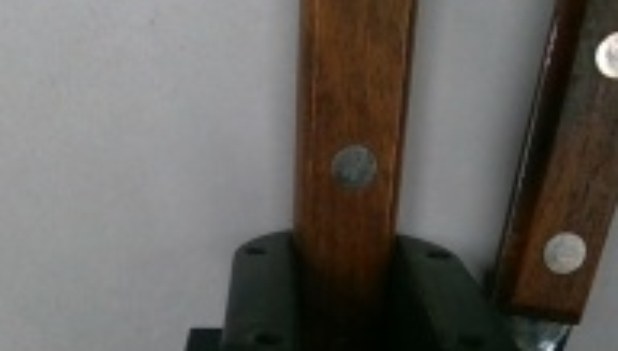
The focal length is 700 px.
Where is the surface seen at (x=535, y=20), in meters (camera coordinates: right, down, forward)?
(0.031, -0.021, 0.101)

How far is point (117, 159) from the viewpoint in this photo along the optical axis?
10.0 cm

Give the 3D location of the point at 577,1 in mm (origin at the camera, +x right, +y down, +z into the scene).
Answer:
(28, -18, 76)

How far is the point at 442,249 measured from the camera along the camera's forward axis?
8.6cm

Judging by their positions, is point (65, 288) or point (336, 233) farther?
point (65, 288)

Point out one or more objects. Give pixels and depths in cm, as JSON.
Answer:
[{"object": "wooden-handled utensil", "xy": [358, 94], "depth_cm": 7.6}]

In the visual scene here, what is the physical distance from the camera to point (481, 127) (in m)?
0.097

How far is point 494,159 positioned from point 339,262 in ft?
0.111

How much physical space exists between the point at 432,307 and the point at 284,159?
36 millimetres

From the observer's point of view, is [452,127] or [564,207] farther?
[452,127]

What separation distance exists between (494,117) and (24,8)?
6.7 centimetres

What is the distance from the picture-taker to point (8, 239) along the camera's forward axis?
0.100 m

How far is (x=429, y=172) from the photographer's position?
9.5 cm

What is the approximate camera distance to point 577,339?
0.364 feet

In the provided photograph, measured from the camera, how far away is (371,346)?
84 millimetres

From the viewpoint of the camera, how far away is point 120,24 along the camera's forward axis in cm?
9.7
